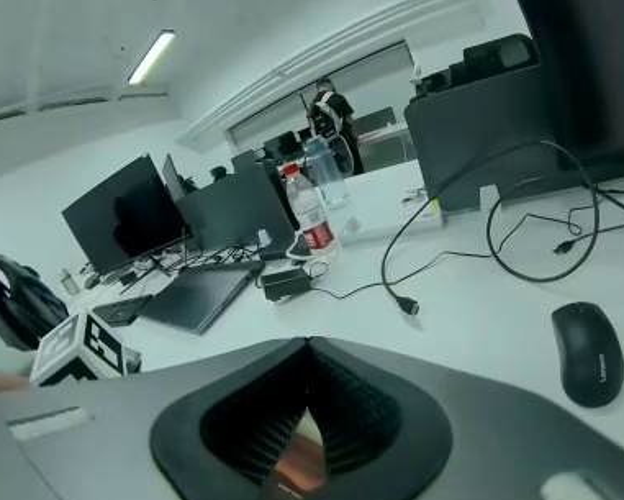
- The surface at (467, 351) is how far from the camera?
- It's roughly 24 centimetres from the lens.
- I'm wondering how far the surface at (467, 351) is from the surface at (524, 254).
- About 19 centimetres apart.
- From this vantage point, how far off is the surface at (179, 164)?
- It's about 428 centimetres away.
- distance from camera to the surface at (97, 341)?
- It's roughly 19 centimetres from the lens.
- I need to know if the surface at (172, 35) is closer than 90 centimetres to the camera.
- no
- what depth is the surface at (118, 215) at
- Maybe 85 centimetres.
